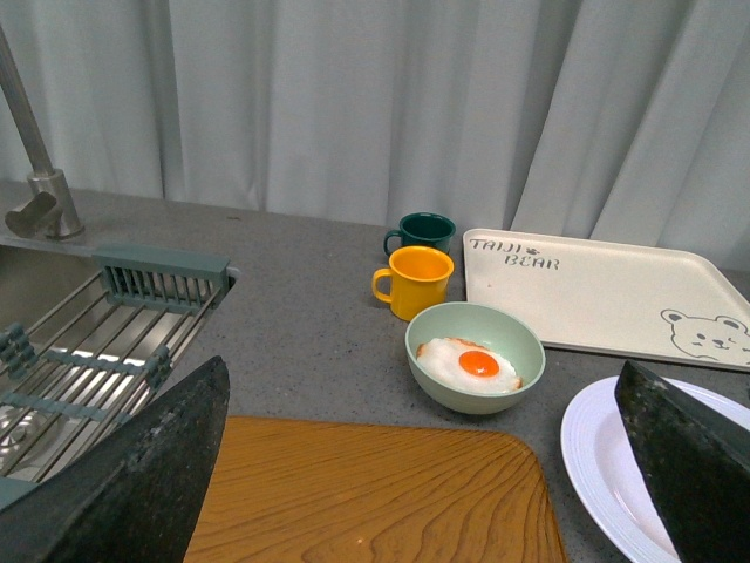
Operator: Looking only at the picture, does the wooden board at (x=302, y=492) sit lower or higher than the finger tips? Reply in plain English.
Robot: In the picture, the wooden board at (x=302, y=492) appears lower than the finger tips.
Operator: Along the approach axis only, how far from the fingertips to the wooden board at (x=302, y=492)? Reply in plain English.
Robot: The wooden board at (x=302, y=492) lies ahead of the gripper tips, along the gripper axis, by 15.4 cm.
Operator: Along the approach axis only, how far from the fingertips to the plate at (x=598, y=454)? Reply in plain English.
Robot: The plate at (x=598, y=454) lies ahead of the gripper tips, along the gripper axis, by 18.6 cm.
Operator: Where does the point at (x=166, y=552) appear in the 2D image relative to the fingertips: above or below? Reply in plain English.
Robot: The point at (x=166, y=552) appears below the fingertips in the 2D image.
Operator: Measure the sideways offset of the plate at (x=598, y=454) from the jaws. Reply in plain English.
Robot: Compared with the fingertips, the plate at (x=598, y=454) sits off to the side by 17.6 cm right.
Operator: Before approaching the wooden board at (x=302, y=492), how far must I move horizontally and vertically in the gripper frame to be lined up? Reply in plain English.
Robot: The sideways and vertical offset from the gripper's axis to the wooden board at (x=302, y=492) is 6.5 cm left and 24.8 cm down.
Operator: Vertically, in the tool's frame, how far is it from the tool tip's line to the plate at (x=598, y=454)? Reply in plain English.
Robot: Looking through the wrist camera, the vertical separation between the gripper's forward line and the plate at (x=598, y=454) is 24.5 cm down.
